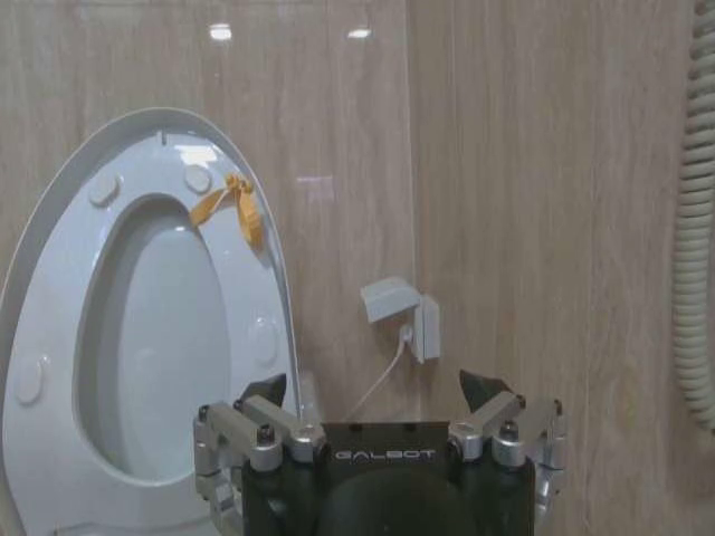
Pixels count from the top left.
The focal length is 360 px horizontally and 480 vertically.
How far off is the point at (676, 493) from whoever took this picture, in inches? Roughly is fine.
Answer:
11 in
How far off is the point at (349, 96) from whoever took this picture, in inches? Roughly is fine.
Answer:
32 in
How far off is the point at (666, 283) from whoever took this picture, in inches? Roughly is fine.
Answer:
11 in
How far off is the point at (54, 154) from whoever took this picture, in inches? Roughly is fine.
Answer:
29 in
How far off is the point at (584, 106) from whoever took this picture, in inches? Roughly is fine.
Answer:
13 in
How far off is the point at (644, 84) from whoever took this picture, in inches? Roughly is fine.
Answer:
11 in
